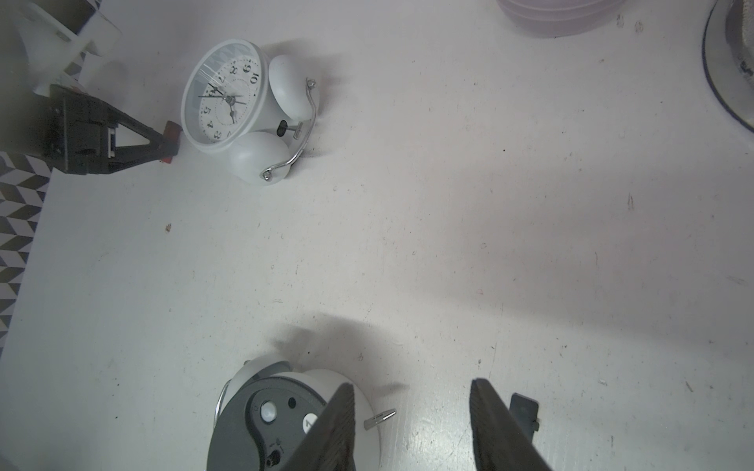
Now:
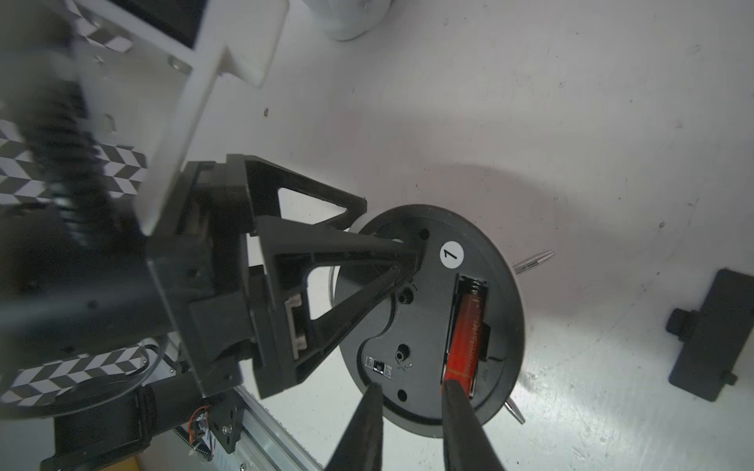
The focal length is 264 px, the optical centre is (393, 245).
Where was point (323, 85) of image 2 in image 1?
[230, 215]
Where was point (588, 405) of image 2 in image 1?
out of view
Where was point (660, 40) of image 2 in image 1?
[464, 234]
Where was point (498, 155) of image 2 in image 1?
[375, 300]
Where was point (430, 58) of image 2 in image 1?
[323, 213]
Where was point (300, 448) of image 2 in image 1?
out of view
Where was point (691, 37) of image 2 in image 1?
[479, 235]
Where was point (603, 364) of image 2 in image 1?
out of view
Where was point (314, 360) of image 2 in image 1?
moved
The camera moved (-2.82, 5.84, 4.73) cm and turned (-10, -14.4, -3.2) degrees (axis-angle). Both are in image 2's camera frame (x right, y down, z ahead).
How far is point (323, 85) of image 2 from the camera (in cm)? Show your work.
Match in image 1: (230, 215)
Lens distortion: small, but non-square pixels can throw off triangulation
Depth by eye ≈ 25.9 cm
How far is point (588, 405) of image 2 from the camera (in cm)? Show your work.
Match in image 1: out of view, so can't triangulate
Depth by eye ≈ 14.1 cm
